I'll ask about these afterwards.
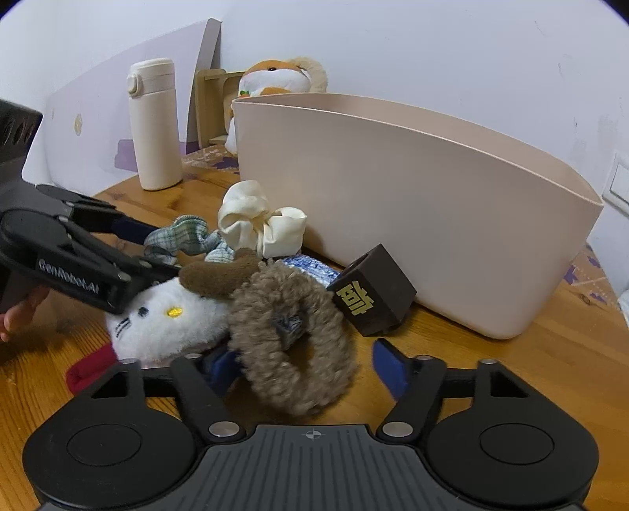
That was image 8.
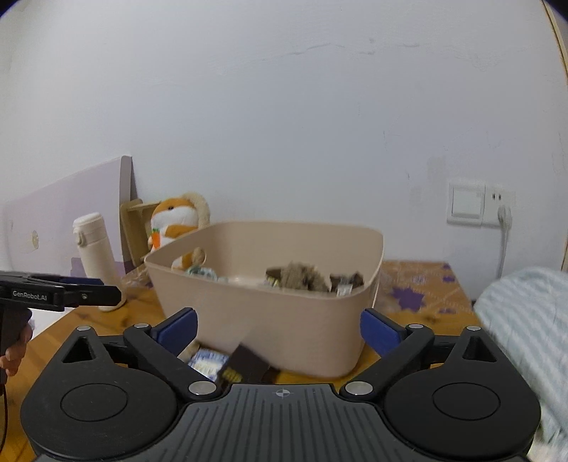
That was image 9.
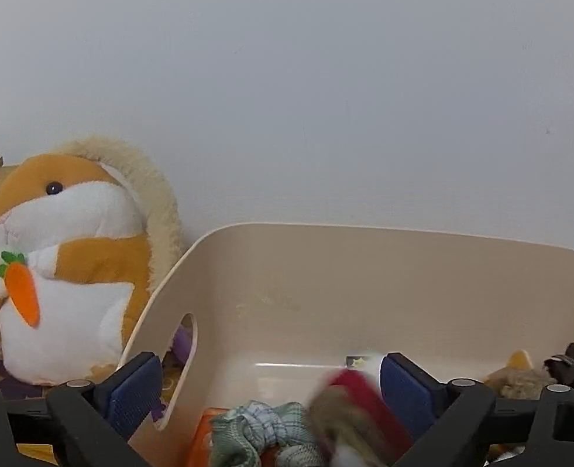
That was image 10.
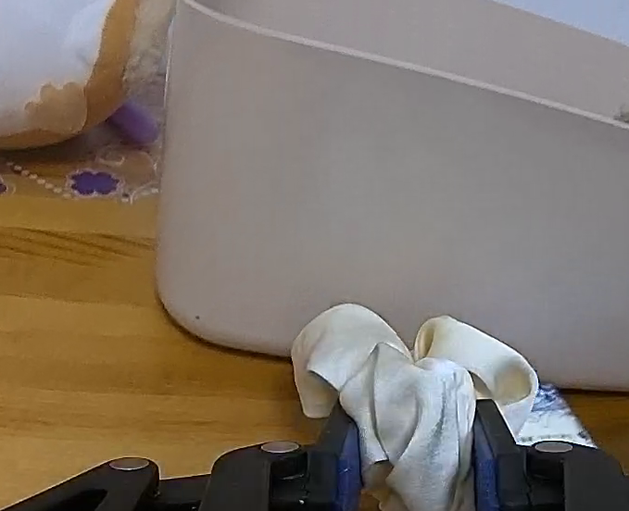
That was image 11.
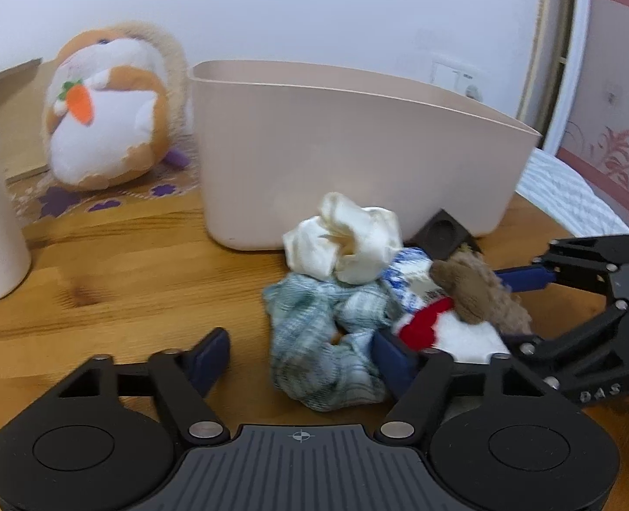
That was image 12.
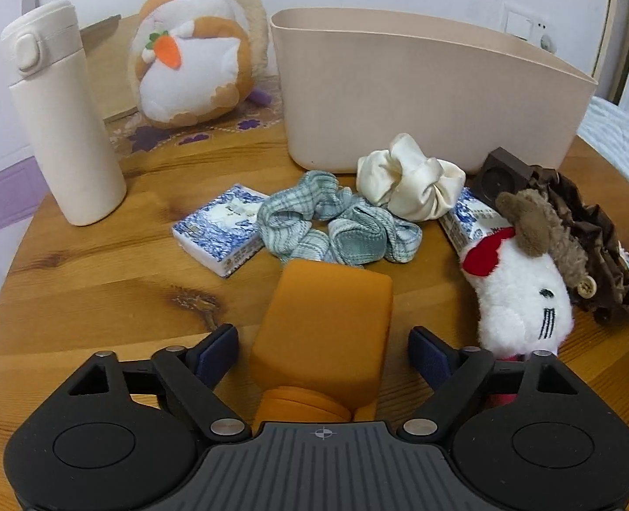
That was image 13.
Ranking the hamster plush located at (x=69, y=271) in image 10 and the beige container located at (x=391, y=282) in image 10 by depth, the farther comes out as the beige container.
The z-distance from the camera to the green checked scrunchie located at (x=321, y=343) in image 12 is 12.6 centimeters.
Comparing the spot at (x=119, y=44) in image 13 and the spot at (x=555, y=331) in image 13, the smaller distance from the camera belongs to the spot at (x=555, y=331) in image 13.
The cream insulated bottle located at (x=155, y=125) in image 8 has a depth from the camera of 29.6 centimeters.
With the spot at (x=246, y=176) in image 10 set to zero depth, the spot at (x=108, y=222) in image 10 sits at -14.6 centimeters.
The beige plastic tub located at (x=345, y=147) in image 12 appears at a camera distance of 18.0 centimeters.
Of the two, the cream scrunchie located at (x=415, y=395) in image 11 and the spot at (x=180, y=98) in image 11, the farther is the spot at (x=180, y=98) in image 11.
